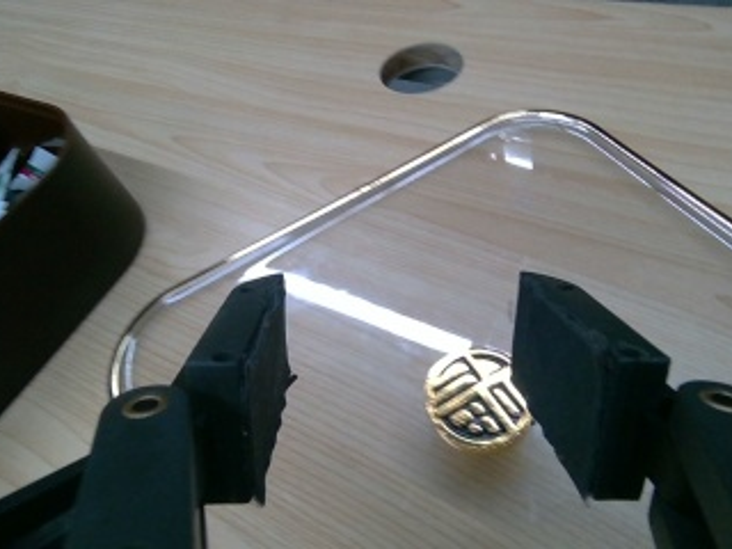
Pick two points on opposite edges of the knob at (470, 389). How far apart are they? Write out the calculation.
Physical size: about 3.1 cm
Opposite edges: (456, 352), (491, 446)
Apparent size = sqrt((491 - 456)^2 + (446 - 352)^2) = 100 px
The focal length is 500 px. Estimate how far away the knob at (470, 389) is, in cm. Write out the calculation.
Depth = focal length * physical size / apparent size = 500 * 3.1 / 100 = 15.5 cm
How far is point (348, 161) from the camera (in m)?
0.265
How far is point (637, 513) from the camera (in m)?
0.151
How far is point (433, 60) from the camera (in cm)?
30.6
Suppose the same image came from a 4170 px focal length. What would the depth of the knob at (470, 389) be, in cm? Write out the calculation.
Depth = focal length * physical size / apparent size = 4170 * 3.1 / 100 = 129.3 cm
